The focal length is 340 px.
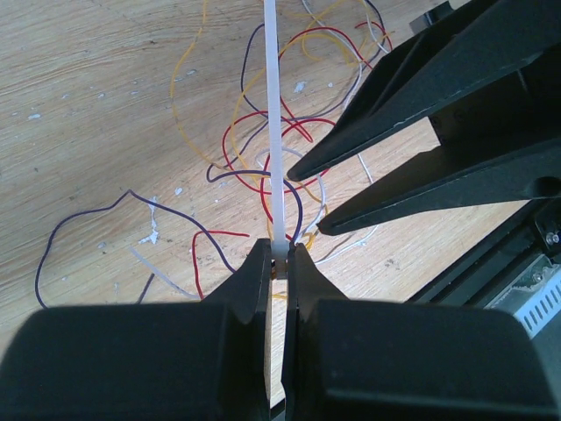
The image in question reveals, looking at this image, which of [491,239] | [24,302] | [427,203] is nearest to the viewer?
[427,203]

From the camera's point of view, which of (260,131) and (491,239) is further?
(491,239)

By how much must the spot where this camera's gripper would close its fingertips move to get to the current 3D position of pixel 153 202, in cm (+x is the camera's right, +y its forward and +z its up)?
(-10.2, 14.3, 2.6)

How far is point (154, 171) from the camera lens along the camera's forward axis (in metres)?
0.295

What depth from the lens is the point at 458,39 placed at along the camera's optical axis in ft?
0.351

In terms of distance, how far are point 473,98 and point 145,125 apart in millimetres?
252

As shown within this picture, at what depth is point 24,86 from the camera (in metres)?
0.271

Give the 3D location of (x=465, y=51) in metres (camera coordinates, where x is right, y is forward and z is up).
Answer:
(0.058, 0.107, 0.050)

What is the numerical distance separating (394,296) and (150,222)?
251 mm

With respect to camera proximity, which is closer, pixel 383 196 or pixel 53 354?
pixel 53 354

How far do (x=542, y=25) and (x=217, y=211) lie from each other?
25.4 cm

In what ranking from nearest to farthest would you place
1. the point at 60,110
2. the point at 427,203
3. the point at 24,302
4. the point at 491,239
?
the point at 427,203 < the point at 24,302 < the point at 60,110 < the point at 491,239

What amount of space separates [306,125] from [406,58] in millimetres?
206

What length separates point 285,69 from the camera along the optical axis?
0.343 meters

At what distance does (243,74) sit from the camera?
0.329 metres

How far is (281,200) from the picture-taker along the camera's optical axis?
5.09 inches

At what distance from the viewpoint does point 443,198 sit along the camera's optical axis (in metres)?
0.125

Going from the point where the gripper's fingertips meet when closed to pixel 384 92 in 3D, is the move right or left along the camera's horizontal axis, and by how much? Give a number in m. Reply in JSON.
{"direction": "right", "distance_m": 0.047}

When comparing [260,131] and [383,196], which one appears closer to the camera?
[383,196]

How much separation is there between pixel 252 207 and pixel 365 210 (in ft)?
0.634

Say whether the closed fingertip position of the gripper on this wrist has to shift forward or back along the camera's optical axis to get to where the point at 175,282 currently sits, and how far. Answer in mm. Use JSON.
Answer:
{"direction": "forward", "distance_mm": 141}

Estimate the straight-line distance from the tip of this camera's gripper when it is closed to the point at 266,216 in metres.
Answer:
0.173

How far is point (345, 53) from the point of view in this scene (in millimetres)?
368

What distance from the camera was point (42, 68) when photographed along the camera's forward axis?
276mm

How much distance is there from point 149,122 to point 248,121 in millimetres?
89

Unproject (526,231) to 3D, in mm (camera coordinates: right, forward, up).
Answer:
(304, 421, -25)

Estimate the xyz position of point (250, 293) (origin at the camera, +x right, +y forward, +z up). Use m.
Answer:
(-0.008, 0.087, -0.021)
